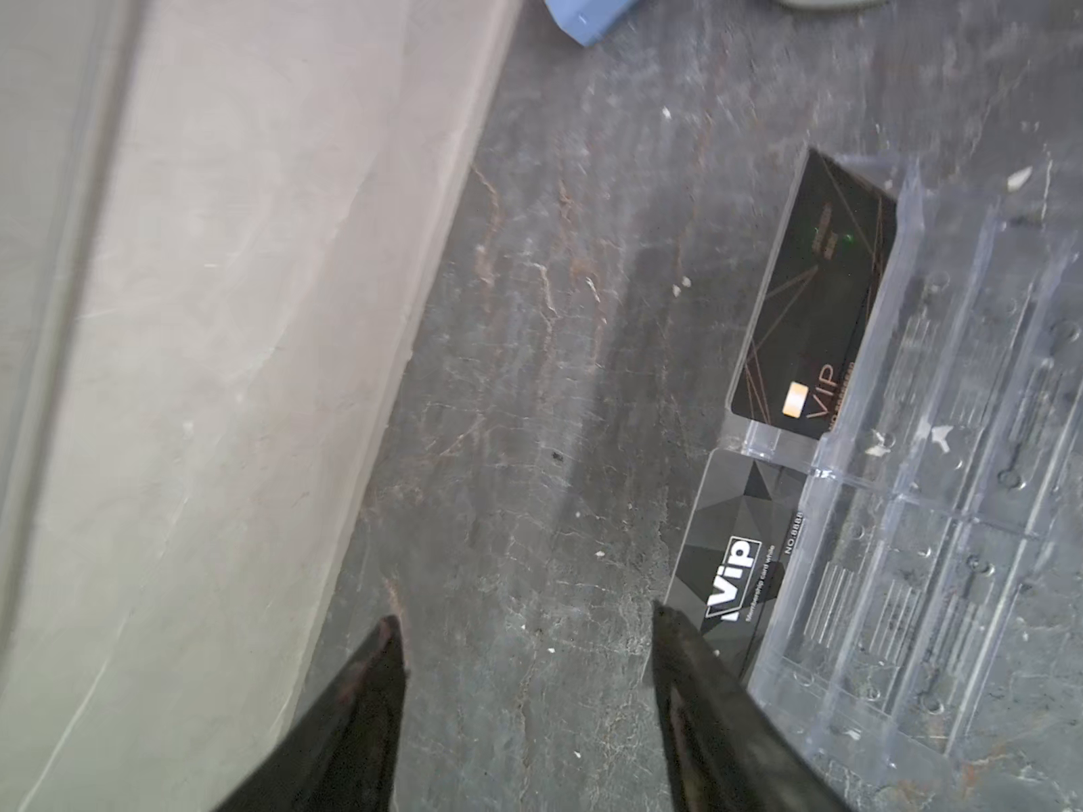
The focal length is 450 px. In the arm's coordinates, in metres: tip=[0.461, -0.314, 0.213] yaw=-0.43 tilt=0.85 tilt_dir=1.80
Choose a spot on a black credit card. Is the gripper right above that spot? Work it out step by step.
Black credit card: at (838, 232)
Going straight down, the gripper lands at: (723, 532)
Error right in the picture ~ 0.065 m
Error up in the picture ~ 0.109 m
Picture right, in the arm's axes = (cos(yaw), sin(yaw)) = (cos(-0.43), sin(-0.43)) = (0.909, -0.417)
Picture up, in the arm's axes = (-sin(yaw), cos(yaw)) = (0.417, 0.909)
Move = error right * picture right + error up * picture up = 0.065 * (0.909, -0.417) + 0.109 * (0.417, 0.909) = (0.105, 0.072) m
Target = tip + move = (0.461, -0.314) + (0.105, 0.072) = (0.566, -0.242) m
Distance to move = sqrt(0.105**2 + 0.072**2) = 0.127 m
Lined up (within 0.02 m)? 0.127 >= 0.02, so no
